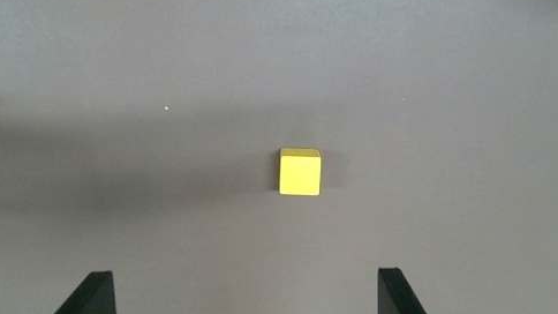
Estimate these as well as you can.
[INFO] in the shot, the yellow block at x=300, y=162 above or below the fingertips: above
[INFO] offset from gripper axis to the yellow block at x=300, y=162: right 0.04 meters, then down 0.04 meters
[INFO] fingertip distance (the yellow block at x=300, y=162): 0.38 meters
